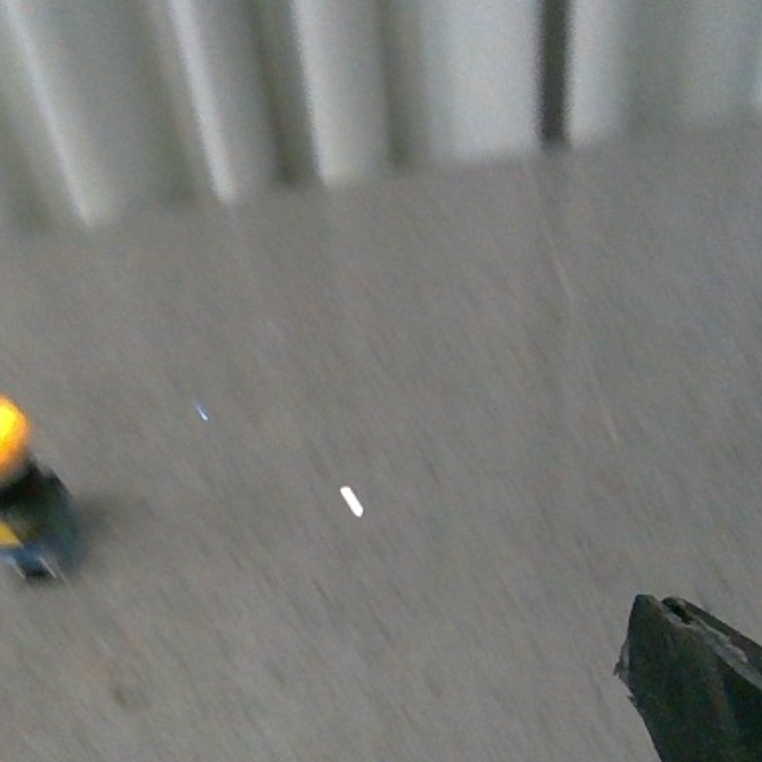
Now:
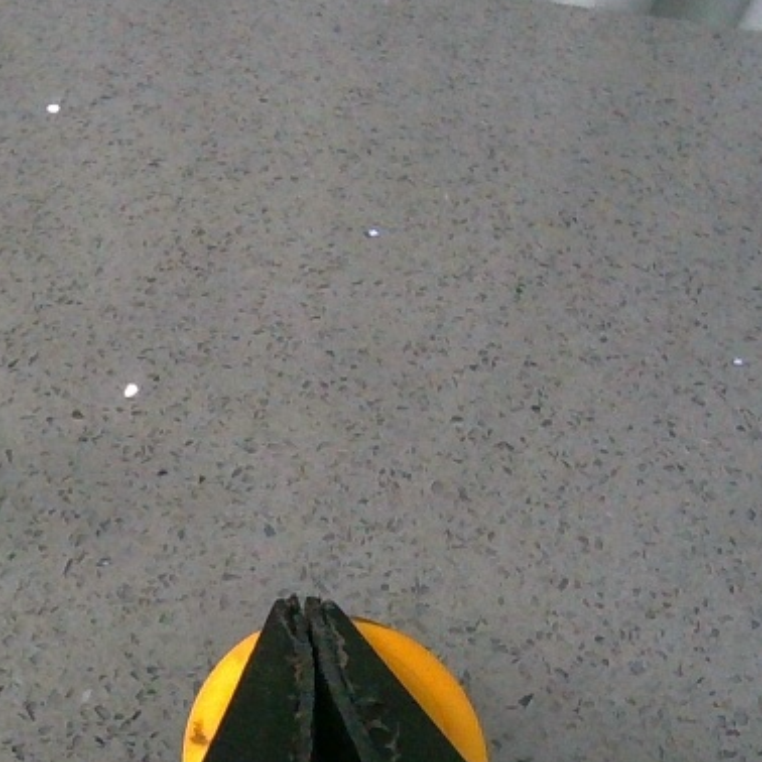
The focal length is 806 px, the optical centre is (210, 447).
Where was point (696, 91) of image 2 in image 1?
[246, 192]
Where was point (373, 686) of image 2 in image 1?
on the gripper
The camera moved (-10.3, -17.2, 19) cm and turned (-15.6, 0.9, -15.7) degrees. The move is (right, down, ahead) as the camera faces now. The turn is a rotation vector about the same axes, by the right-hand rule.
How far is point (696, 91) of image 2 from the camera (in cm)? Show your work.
Same point in image 1: (246, 192)
Lens distortion: small
With the camera's turn undone = (246, 192) rotated by (15.6, -0.9, 15.7) degrees = (347, -54)
Disparity in x = 347 − 696 = -349 px
Pixels from centre = 347 − 210 = 137 px
Depth = (focal length × move right − pixels from centre × move ahead) ÷ disparity = (806 × (-10.3) − 137 × 19) ÷ (-349) = (-8301.8 − 2603) ÷ (-349) = -10904.8 ÷ (-349) = 31.2 cm
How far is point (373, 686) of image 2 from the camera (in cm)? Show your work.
Same point in image 1: it moves with the camera, so can't triangulate
Depth by eye ≈ 8.0 cm
